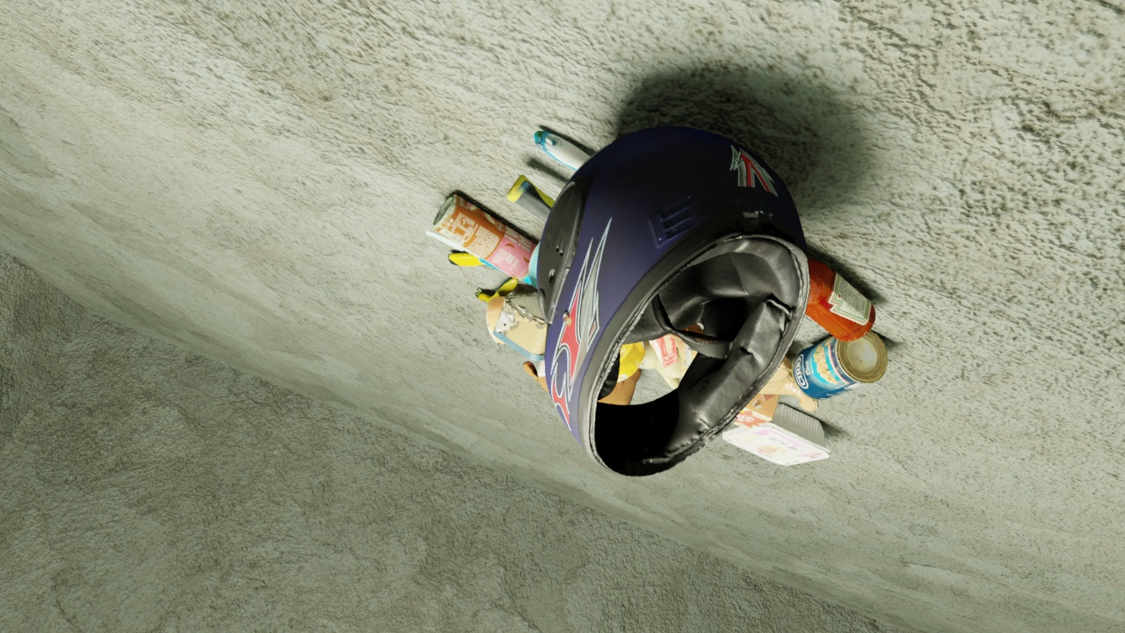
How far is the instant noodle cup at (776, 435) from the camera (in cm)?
140.8
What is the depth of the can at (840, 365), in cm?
105.3
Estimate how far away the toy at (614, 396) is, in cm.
141.8
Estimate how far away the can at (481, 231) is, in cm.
112.1
